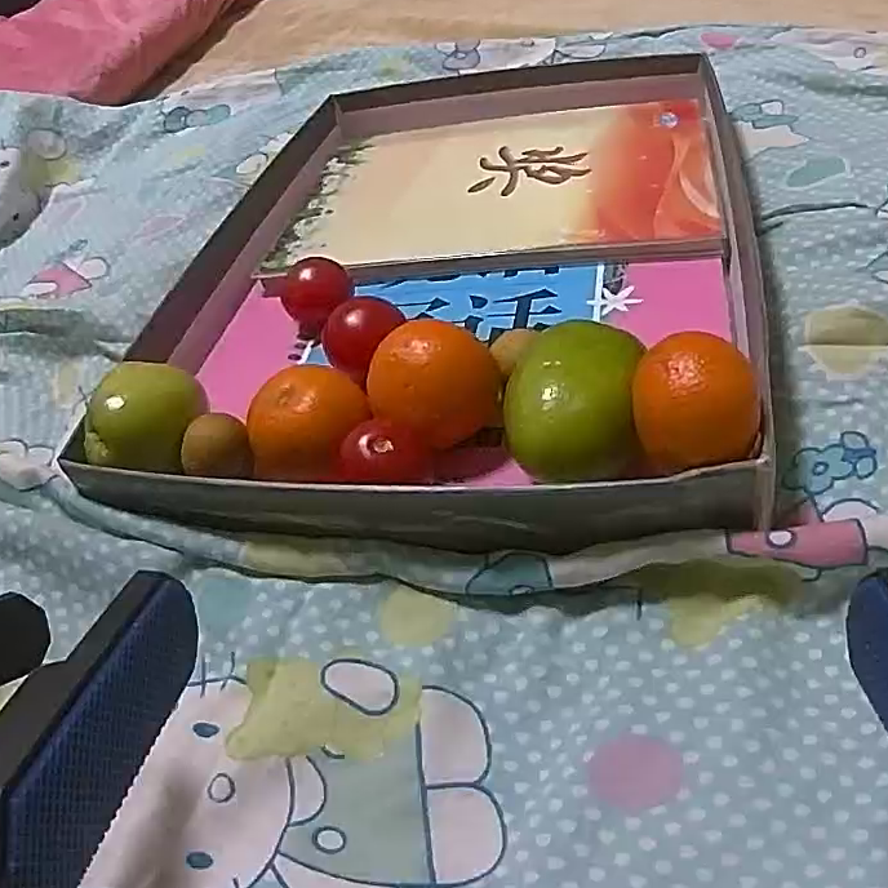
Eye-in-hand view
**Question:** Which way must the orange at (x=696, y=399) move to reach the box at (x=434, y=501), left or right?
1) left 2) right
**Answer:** 1)

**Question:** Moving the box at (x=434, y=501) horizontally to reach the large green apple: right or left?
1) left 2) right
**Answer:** 2)

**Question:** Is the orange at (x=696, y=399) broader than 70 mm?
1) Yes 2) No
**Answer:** 2)

